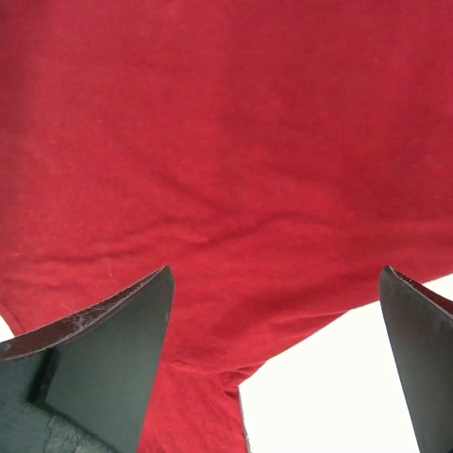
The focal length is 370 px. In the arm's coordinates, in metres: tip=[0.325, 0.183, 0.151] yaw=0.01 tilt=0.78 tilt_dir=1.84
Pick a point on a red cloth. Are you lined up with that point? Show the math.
Red cloth: at (274, 148)
Where the gripper would land, going straight down: (320, 234)
Offset right in the image ≈ -0.034 m
Offset up in the image ≈ 0.063 m
Image right, in the arm's axes = (cos(yaw), sin(yaw)) = (cos(0.01), sin(0.01)) = (1.000, 0.010)
Image up, in the arm's axes = (-sin(yaw), cos(yaw)) = (-0.010, 1.000)
Move = offset right · image right + offset up · image up = -0.034 · (1.000, 0.010) + 0.063 · (-0.010, 1.000) = (-0.035, 0.063) m
Target = tip + move = (0.325, 0.183) + (-0.035, 0.063) = (0.290, 0.246) m
Length of the move = √((-0.035)² + 0.063²) = 0.072 m
Lined up (within 0.02 m)? 0.072 ≥ 0.02, so no
